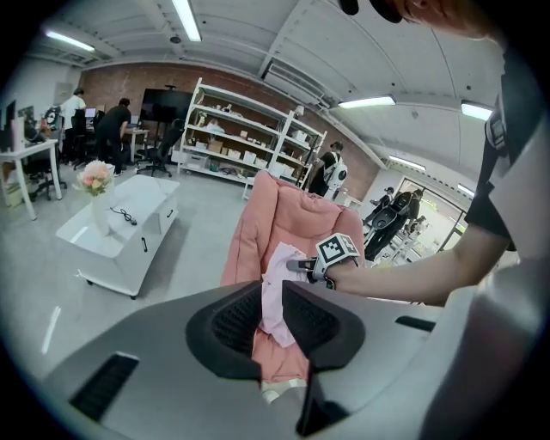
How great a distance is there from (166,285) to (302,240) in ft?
3.430

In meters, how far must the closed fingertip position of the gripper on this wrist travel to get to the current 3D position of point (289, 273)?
0.304

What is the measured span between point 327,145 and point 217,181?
11.823ft

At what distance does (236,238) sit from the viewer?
0.449 metres

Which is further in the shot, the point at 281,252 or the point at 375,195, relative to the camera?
the point at 375,195

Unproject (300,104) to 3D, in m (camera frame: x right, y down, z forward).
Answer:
(0.703, -3.162, 2.882)

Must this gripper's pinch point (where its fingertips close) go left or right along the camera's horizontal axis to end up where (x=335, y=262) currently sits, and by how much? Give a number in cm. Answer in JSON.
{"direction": "right", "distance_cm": 13.6}

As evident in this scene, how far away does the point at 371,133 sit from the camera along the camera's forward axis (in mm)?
3267

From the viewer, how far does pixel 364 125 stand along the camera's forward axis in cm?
304.8

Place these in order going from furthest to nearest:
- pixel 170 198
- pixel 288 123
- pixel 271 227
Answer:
pixel 288 123, pixel 170 198, pixel 271 227

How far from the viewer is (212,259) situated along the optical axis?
3.822 ft

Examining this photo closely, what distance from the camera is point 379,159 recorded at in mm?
4099

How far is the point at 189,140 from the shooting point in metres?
2.387

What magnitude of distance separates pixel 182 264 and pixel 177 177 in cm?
223.4

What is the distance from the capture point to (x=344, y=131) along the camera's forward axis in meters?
3.412

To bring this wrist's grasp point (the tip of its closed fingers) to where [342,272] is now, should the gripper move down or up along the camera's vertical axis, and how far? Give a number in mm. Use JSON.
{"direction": "down", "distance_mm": 80}

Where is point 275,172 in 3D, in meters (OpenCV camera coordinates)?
(0.009, -0.884, 2.412)

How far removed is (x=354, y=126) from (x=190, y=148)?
4.912m

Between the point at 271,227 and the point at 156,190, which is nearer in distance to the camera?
the point at 271,227

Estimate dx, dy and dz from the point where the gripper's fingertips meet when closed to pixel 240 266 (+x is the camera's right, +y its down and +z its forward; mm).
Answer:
(-125, 111, 305)

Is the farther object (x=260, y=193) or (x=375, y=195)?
(x=375, y=195)

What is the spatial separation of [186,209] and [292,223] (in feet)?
5.418

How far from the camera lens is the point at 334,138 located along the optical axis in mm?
3726

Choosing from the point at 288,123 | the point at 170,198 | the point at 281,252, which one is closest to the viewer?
the point at 281,252

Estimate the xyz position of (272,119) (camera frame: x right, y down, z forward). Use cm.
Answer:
(-5.7, -266.3, 298.2)

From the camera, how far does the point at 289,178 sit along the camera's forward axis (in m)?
3.472

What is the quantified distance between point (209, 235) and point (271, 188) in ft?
3.794
